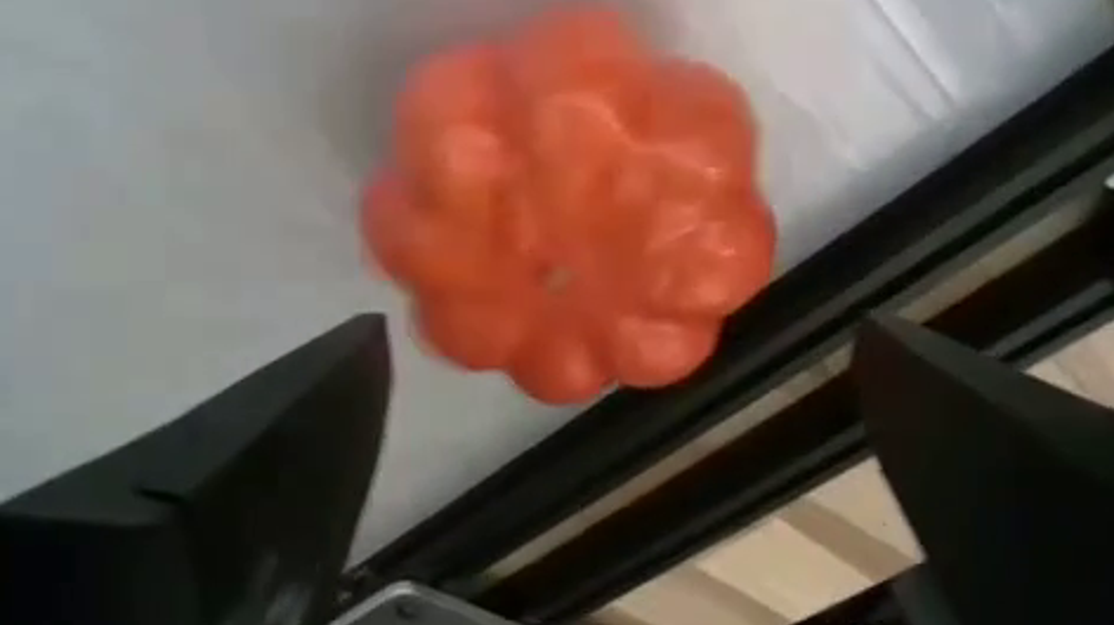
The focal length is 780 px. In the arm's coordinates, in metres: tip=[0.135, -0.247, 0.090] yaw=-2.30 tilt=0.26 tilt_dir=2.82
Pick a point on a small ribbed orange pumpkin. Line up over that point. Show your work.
Small ribbed orange pumpkin: at (572, 201)
Where the gripper would land: (595, 228)
Error right in the image ~ -0.004 m
Error up in the image ~ 0.004 m
Image right, in the arm's axes = (cos(yaw), sin(yaw)) = (cos(-2.30), sin(-2.30)) = (-0.666, -0.746)
Image up, in the arm's axes = (-sin(yaw), cos(yaw)) = (0.746, -0.666)
Move = error right * image right + error up * image up = -0.004 * (-0.666, -0.746) + 0.004 * (0.746, -0.666) = (0.006, 0.000) m
New position = tip + move = (0.135, -0.247) + (0.006, 0.000) = (0.141, -0.247) m
Length of the move = sqrt(0.006**2 + 0.000**2) = 0.006 m
Lined up before moving (within 0.02 m)? 0.006 < 0.02, so yes
